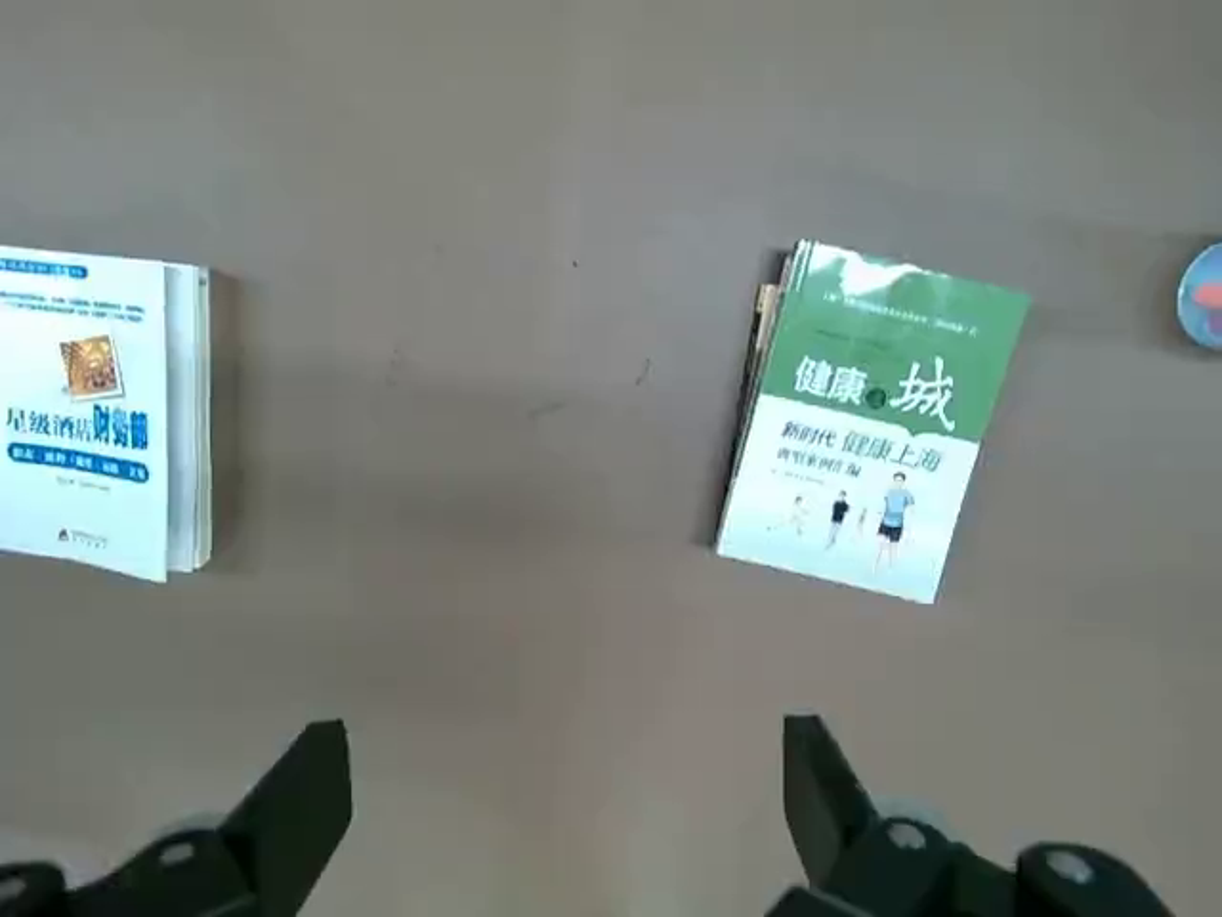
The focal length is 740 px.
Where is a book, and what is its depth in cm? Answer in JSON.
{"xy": [104, 335], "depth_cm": 54.7}
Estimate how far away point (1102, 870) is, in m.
0.087
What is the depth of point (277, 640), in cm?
62.3
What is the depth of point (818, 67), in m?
0.539
